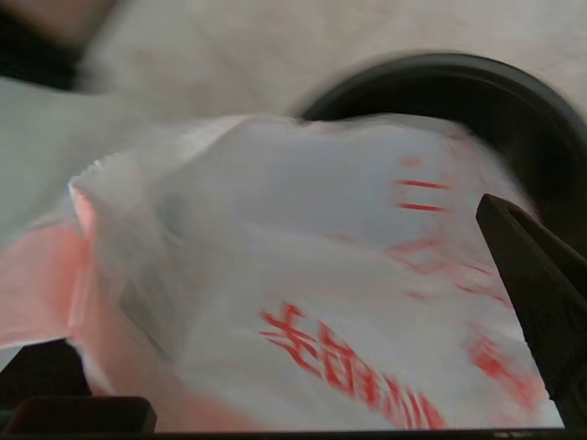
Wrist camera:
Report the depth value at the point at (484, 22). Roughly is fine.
~18 inches
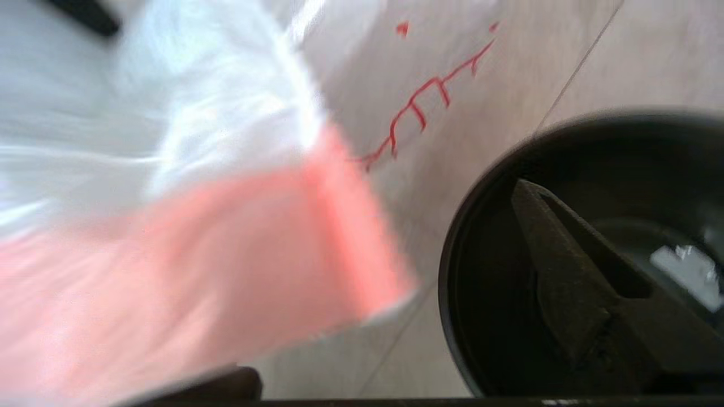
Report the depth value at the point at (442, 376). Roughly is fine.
~21 inches
